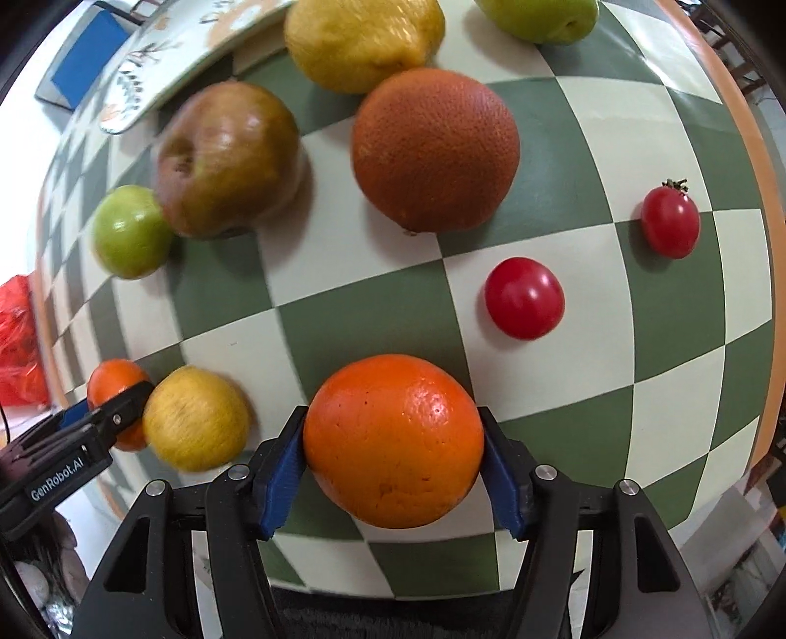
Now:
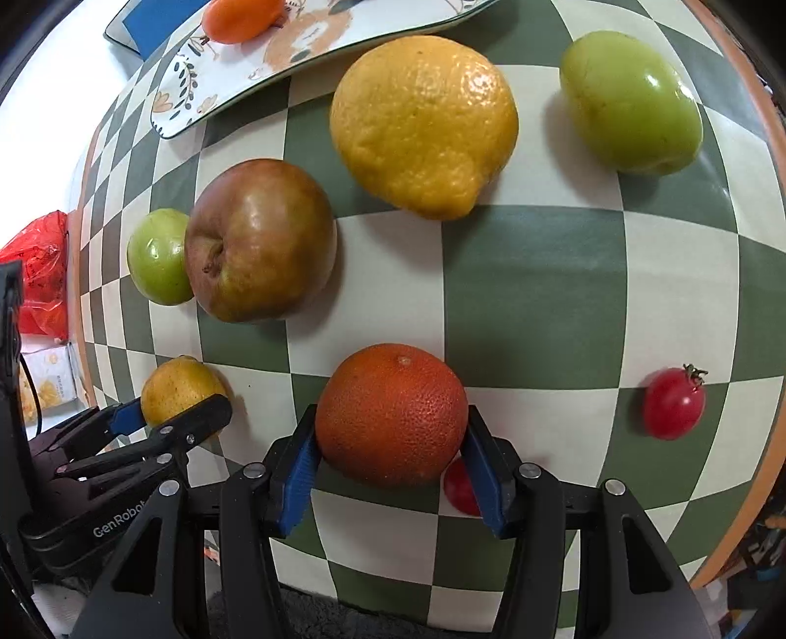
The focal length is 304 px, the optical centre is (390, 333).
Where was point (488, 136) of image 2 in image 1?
[422, 9]
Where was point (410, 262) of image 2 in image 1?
hidden
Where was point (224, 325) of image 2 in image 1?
[196, 288]
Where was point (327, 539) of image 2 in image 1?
hidden
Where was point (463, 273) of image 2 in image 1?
hidden
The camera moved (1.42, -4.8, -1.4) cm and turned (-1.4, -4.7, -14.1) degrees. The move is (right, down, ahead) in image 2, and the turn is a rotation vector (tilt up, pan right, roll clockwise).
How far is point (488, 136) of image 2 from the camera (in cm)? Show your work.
In image 1: (422, 9)
Lens distortion: too large to triangulate
Depth by eye: about 6.5 cm
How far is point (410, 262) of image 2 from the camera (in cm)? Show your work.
In image 1: hidden, so can't triangulate
Depth by eye: about 12.4 cm
